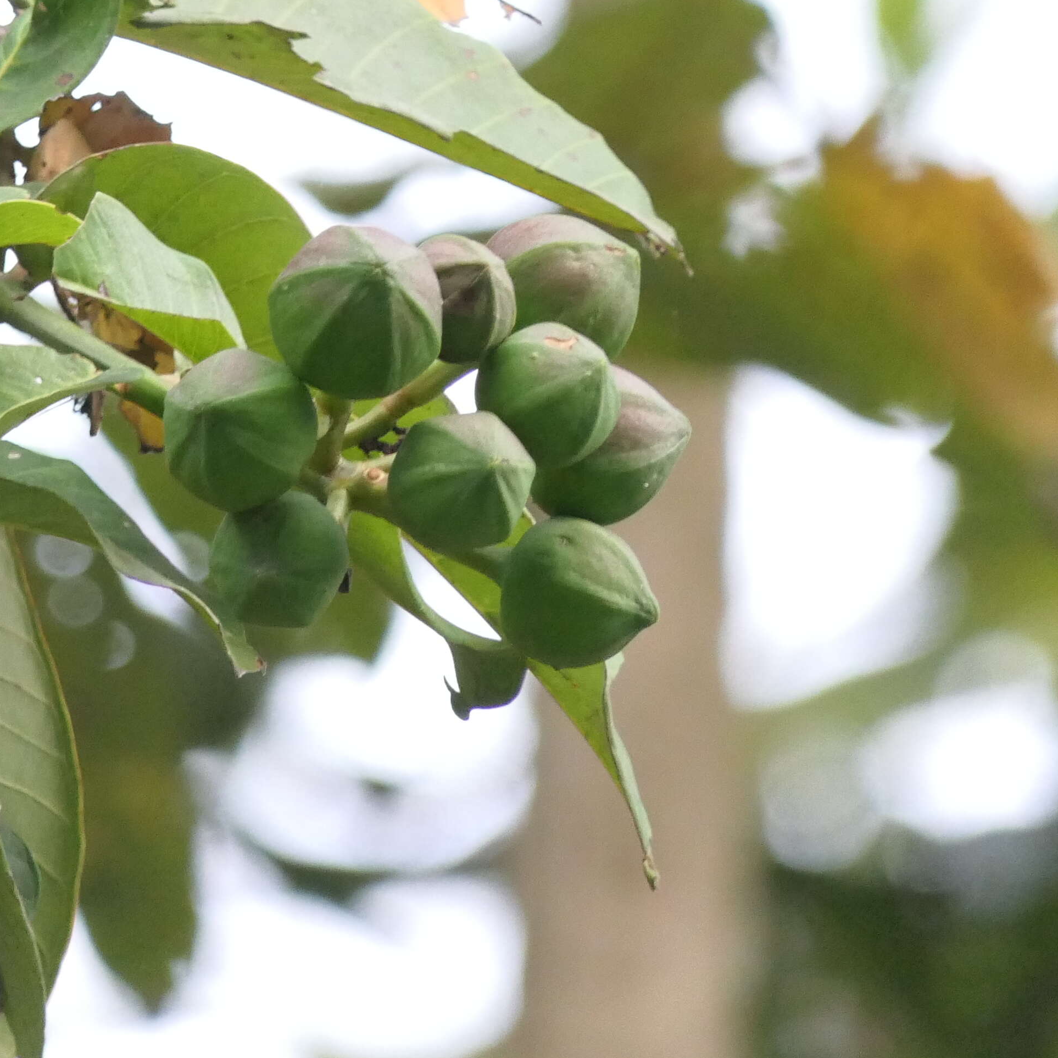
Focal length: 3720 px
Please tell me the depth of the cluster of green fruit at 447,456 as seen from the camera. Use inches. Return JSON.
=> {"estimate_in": 20.8}
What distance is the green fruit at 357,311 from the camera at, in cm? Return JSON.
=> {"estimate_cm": 52.4}
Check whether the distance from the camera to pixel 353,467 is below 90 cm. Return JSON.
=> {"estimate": true}
